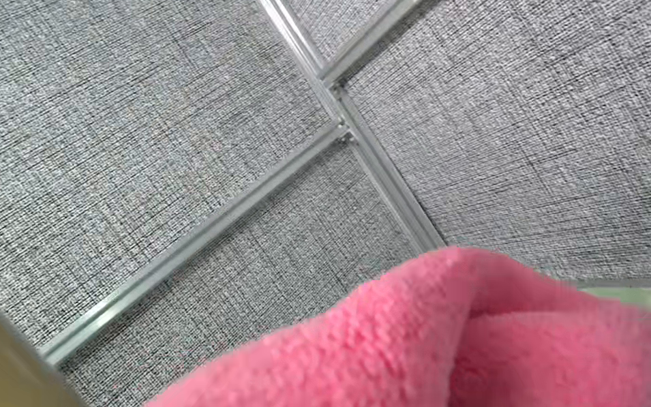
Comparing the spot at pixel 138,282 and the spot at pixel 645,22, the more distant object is the spot at pixel 138,282.
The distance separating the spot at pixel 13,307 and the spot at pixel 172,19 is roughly 467 millimeters.
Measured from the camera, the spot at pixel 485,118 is 670 millimeters away.
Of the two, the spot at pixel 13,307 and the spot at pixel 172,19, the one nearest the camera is the spot at pixel 13,307.
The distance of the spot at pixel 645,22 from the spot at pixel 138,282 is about 699 millimeters.
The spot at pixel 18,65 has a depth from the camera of 670 millimeters.
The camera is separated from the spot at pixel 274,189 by 791 millimeters.
